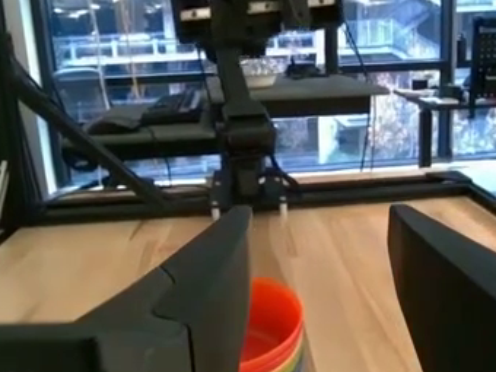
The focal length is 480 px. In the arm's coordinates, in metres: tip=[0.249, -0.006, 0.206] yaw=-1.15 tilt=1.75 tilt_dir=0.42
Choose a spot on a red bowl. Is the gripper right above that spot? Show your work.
Red bowl: at (274, 323)
Where the gripper would land: below the image
Offset right in the image ≈ -0.021 m
Offset up in the image ≈ 0.233 m
Image right, in the arm's axes = (cos(yaw), sin(yaw)) = (cos(-1.15), sin(-1.15)) = (0.408, -0.913)
Image up, in the arm's axes = (-sin(yaw), cos(yaw)) = (0.913, 0.408)
Move = offset right × image right + offset up × image up = -0.021 × (0.408, -0.913) + 0.233 × (0.913, 0.408) = (0.204, 0.114) m
Target = tip + move = (0.249, -0.006) + (0.204, 0.114) = (0.453, 0.108) m
Distance to move = √(0.204² + 0.114²) = 0.234 m
Lined up (within 0.02 m)? 0.234 ≥ 0.02, so no
